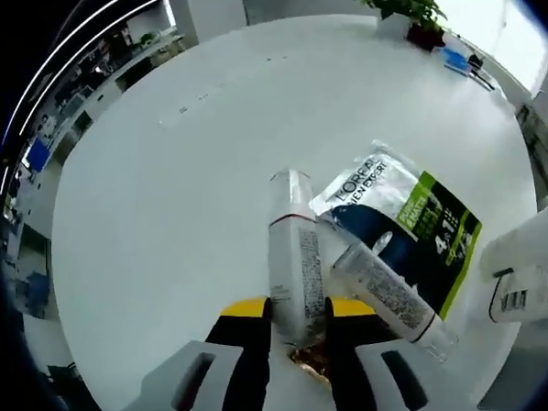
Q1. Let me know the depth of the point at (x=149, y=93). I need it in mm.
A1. Around 365 millimetres.

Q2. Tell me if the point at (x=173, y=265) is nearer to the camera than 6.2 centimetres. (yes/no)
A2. No.

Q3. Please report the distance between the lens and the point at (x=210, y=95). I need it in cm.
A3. Around 27 centimetres.

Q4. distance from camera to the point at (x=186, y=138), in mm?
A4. Around 228 millimetres.

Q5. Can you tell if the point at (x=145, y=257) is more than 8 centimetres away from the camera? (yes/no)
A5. Yes.

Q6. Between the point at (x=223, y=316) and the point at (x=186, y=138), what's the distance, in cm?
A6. Around 22 centimetres.

